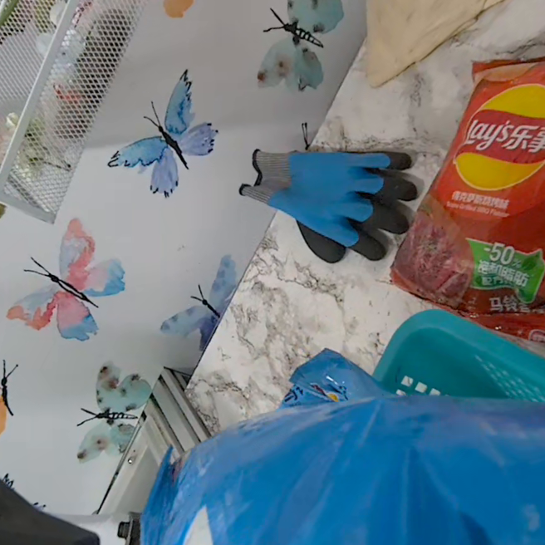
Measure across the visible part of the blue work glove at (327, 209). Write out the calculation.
Physical size ≈ 11.5 cm
Opposite edges: (327, 261), (329, 152)
Size in the image = √((329 − 327)² + (261 − 152)²) = 109 px
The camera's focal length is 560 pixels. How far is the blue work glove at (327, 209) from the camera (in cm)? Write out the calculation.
Distance from the camera = focal length × physical size ÷ size in the image = 560 × 11.5 ÷ 109 = 59.1 cm
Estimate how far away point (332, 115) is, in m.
0.676
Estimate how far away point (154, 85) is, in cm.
66.0
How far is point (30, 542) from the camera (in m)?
0.148
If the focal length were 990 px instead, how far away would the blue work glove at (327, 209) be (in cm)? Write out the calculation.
Distance from the camera = focal length × physical size ÷ size in the image = 990 × 11.5 ÷ 109 = 104.4 cm
